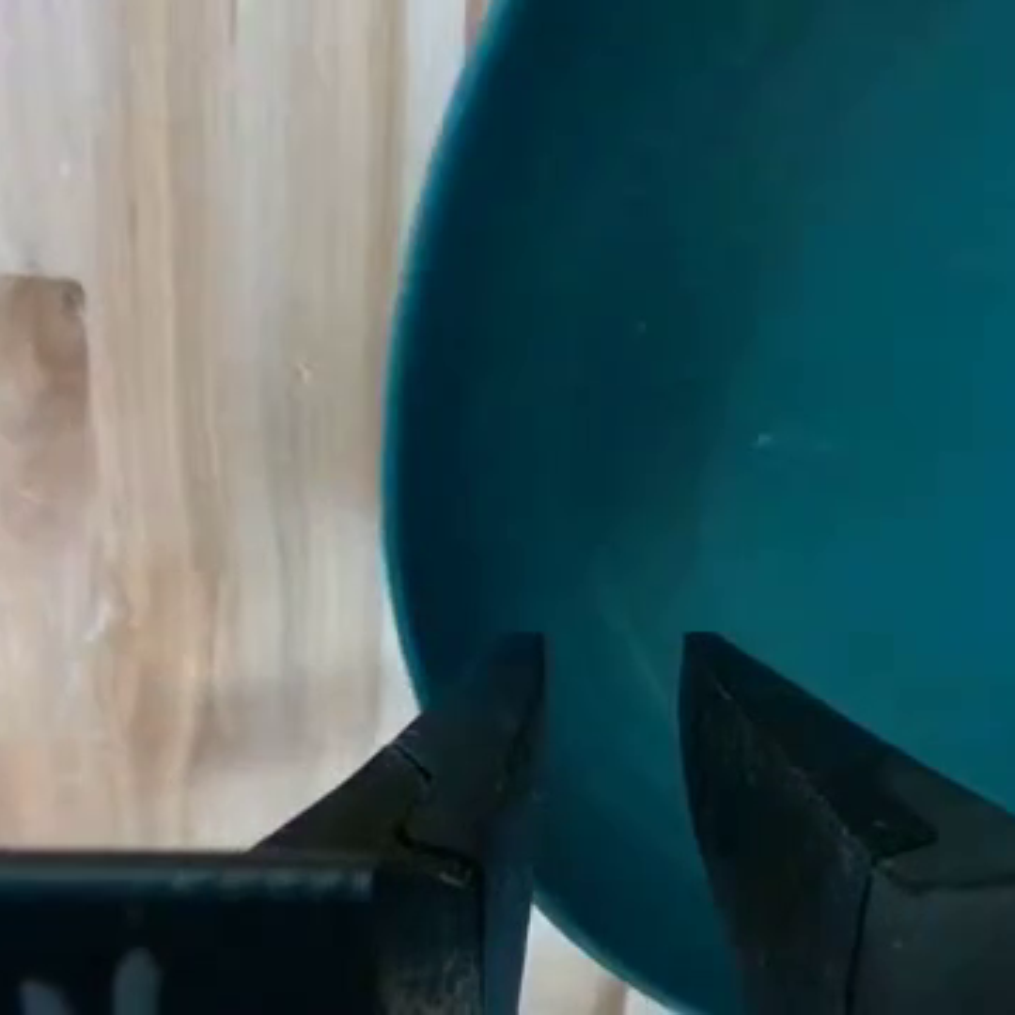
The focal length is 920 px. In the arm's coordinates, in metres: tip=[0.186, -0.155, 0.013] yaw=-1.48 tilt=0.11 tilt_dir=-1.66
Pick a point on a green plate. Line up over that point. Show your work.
Green plate: at (912, 382)
Spot straight below the gripper: (600, 611)
Offset right in the picture: about 0.043 m
Offset up in the picture: about 0.029 m
Picture right, in the arm's axes = (cos(yaw), sin(yaw)) = (cos(-1.48), sin(-1.48)) = (0.091, -0.996)
Picture up, in the arm's axes = (-sin(yaw), cos(yaw)) = (0.996, 0.091)
Move = offset right * picture right + offset up * picture up = 0.043 * (0.091, -0.996) + 0.029 * (0.996, 0.091) = (0.033, -0.040) m
Goal = tip + move = (0.186, -0.155) + (0.033, -0.040) = (0.219, -0.195) m
Distance to move = sqrt(0.033^2 + (-0.040)^2) = 0.052 m
Lined up to begin with (within 0.02 m)? 0.052 >= 0.02, so no
